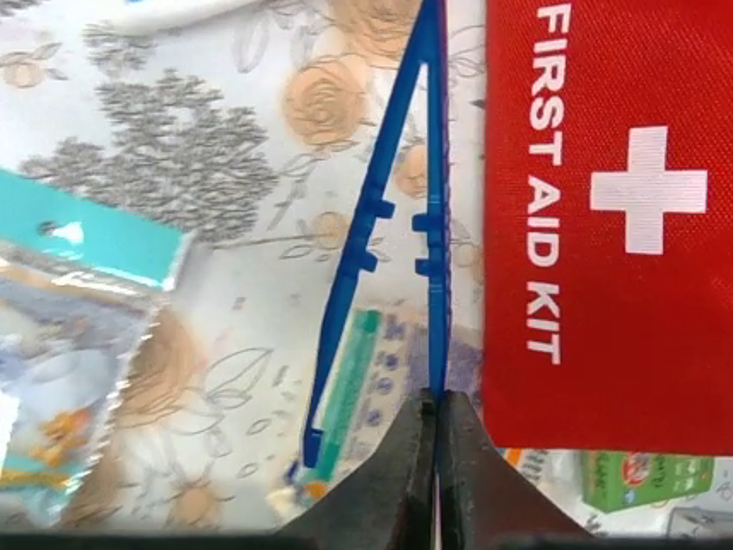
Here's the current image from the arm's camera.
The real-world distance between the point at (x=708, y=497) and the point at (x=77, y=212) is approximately 28.1 cm.
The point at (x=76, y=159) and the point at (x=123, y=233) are 2.6 cm apart.
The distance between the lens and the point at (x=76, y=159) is 23.6 cm.
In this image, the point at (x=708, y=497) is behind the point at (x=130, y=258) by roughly 7.6 cm.
